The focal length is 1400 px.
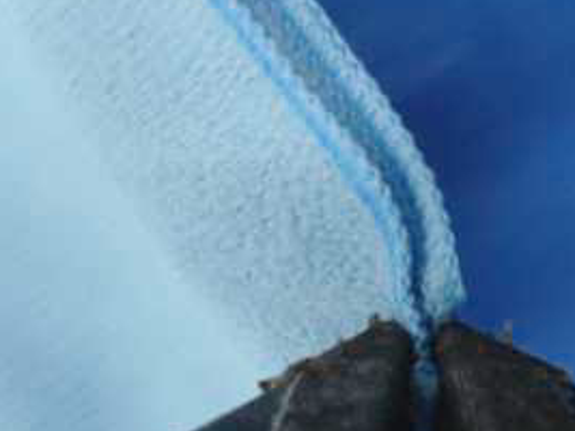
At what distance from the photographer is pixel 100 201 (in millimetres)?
206

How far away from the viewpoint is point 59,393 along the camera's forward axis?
0.207m

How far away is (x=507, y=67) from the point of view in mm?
231

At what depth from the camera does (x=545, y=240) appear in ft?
0.745

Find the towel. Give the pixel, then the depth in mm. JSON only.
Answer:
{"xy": [1, 199], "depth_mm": 209}

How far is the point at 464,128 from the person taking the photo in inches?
9.06

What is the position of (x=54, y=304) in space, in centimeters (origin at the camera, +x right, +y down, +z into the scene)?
(-3.4, 1.3, 20.8)

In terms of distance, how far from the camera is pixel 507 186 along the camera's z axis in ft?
0.749

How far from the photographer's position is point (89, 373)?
0.678 ft

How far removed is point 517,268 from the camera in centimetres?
22.7
